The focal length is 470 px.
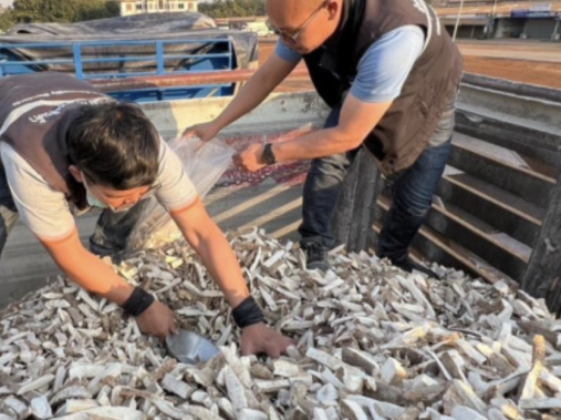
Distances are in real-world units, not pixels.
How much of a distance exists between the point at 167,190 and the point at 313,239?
1.33 m

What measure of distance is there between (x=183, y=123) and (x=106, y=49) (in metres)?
2.50

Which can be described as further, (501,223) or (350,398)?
(501,223)

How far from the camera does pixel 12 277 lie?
141 inches

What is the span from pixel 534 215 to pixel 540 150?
362 millimetres

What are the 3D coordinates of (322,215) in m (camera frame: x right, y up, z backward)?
(0.25, -0.03, -3.14)

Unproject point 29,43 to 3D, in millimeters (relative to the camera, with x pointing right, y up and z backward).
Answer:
(-2921, 1940, -4993)

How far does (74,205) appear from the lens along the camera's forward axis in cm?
199

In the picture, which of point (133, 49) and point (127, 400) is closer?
point (127, 400)

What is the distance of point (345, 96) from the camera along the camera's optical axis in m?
2.49

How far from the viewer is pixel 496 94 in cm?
319

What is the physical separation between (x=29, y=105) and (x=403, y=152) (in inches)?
75.2

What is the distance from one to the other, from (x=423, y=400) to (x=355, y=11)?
171cm

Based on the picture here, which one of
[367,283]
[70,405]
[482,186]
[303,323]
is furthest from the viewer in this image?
[482,186]

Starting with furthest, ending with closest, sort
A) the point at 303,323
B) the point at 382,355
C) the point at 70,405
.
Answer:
1. the point at 303,323
2. the point at 382,355
3. the point at 70,405

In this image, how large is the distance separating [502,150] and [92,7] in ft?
214

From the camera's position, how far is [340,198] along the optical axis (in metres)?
3.98

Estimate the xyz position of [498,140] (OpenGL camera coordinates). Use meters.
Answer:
(1.28, 0.43, -3.13)

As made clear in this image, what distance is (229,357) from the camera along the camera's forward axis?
1.77 meters

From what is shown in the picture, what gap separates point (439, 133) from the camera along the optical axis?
288cm

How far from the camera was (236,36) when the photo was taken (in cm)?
596

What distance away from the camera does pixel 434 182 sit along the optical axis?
9.88ft

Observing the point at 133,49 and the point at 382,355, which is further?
the point at 133,49
